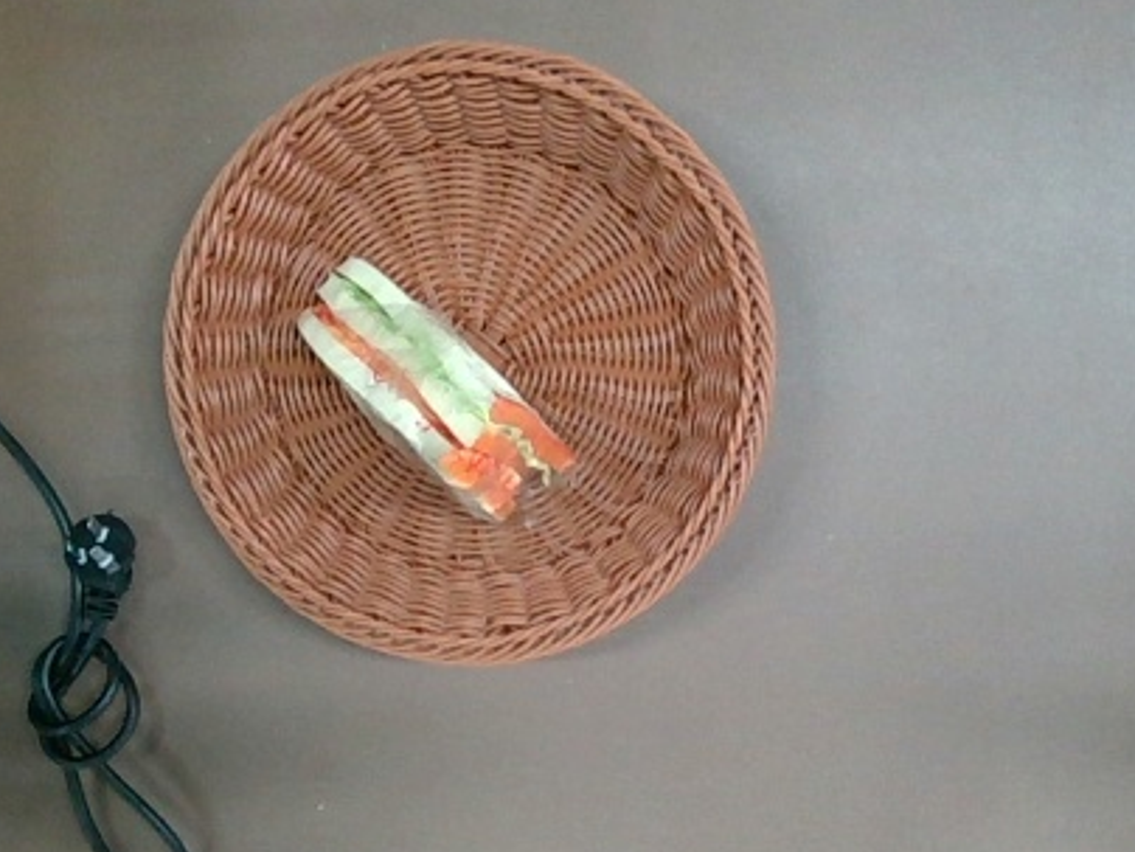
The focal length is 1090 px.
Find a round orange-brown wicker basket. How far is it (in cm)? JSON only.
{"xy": [596, 192], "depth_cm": 54.6}
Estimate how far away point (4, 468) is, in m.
0.589
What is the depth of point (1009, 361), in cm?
56.5
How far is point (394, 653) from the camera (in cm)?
54.3
